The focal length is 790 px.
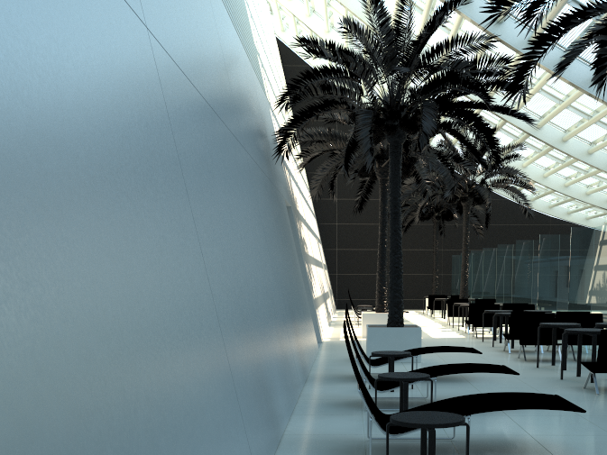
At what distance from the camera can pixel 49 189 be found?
9.62 feet

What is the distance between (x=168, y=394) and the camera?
3.75 m

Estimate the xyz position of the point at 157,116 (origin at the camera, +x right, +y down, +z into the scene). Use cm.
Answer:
(-92, -68, 531)

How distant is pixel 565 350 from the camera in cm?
1290

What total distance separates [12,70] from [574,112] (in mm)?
22975

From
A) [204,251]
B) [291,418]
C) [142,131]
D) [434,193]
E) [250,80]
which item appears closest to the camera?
[142,131]

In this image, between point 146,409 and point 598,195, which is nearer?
point 146,409

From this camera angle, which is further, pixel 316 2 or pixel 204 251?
pixel 316 2

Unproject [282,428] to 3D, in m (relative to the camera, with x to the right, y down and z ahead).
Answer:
(-0.22, 1.97, 7.63)

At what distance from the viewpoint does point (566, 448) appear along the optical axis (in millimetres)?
6792

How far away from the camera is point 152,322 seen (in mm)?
3833

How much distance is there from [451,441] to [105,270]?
4.80 m

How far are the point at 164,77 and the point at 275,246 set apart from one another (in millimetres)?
6128

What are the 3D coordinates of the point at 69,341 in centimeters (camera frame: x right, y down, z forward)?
(-79, 39, 270)

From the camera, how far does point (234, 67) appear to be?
477 inches

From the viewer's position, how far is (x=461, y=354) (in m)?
15.7

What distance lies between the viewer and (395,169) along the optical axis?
591 inches

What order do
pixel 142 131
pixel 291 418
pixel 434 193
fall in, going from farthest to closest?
pixel 434 193 → pixel 291 418 → pixel 142 131

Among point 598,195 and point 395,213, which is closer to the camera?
point 395,213

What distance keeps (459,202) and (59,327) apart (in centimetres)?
2683

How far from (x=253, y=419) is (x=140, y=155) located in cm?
245

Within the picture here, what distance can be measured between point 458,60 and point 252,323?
7.84 meters

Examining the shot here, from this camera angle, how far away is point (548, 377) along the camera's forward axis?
472 inches
